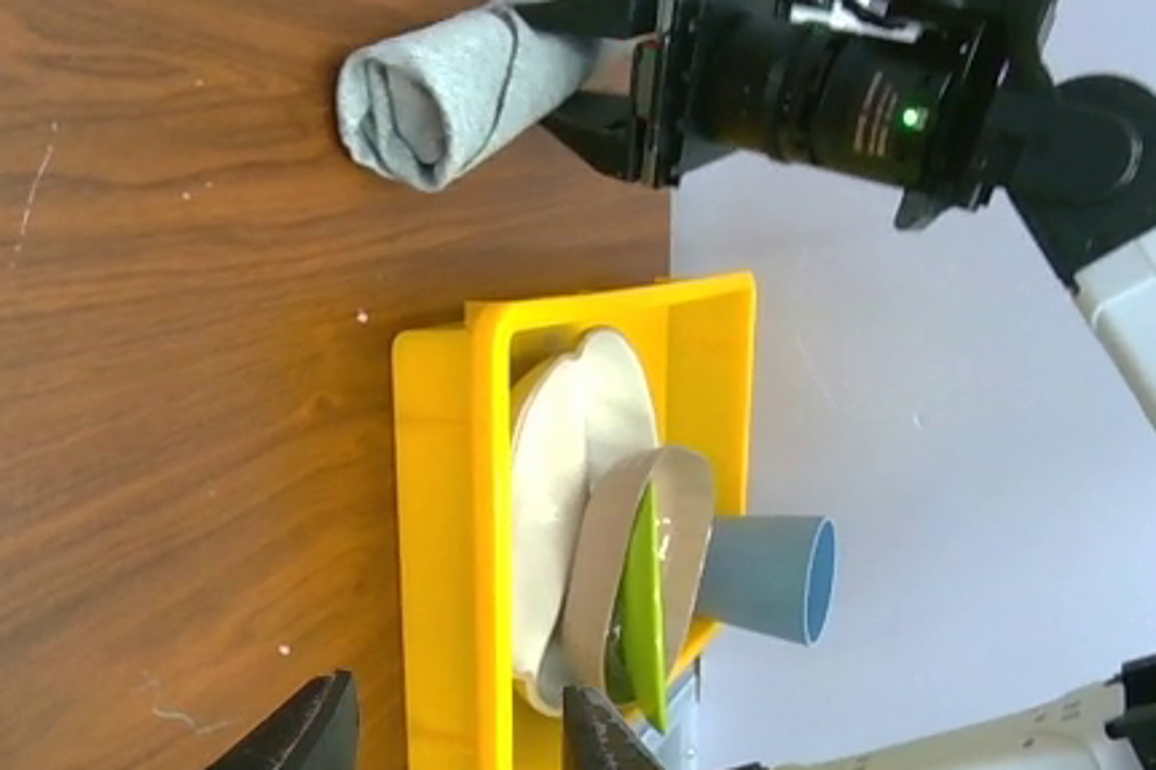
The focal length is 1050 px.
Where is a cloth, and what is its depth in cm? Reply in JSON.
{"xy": [433, 97], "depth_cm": 39.9}
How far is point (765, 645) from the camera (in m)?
0.854
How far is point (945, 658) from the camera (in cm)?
78.7
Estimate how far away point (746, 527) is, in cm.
70.4
